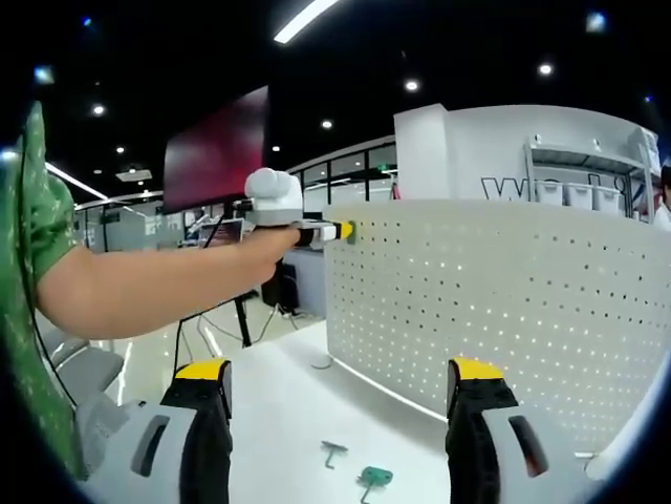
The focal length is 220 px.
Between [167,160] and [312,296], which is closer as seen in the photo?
[167,160]

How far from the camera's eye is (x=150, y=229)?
3.975 meters

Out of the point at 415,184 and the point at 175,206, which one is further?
the point at 415,184

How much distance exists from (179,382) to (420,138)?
9.655 ft

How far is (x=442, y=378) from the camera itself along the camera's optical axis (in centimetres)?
29.4

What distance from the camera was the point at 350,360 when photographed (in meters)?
0.467

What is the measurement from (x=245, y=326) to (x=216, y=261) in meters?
0.750

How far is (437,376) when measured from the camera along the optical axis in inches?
11.90

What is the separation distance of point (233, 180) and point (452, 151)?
101.99 inches

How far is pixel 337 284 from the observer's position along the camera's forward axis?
462mm

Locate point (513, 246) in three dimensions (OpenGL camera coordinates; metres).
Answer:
(0.207, 0.016, -0.204)

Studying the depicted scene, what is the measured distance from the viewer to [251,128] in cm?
52.4

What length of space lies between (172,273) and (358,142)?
4427 millimetres

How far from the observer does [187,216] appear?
437.6 centimetres

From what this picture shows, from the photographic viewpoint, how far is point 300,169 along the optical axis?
17.157 ft

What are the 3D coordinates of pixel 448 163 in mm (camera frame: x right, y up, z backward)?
(1255, 1113, -2159)

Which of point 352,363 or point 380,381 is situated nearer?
point 380,381
